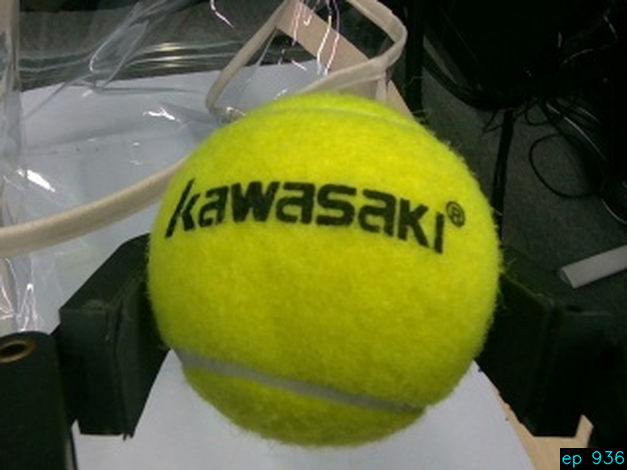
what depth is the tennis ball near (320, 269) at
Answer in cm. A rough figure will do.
6 centimetres

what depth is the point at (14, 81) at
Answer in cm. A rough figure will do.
26 centimetres

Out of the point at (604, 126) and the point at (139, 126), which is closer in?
The point at (139, 126)

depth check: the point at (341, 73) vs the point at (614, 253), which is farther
The point at (614, 253)

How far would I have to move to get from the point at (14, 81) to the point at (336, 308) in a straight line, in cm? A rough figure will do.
30 centimetres

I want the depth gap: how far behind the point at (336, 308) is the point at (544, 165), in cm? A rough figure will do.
150 centimetres

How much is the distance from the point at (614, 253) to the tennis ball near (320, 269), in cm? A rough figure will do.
167 centimetres

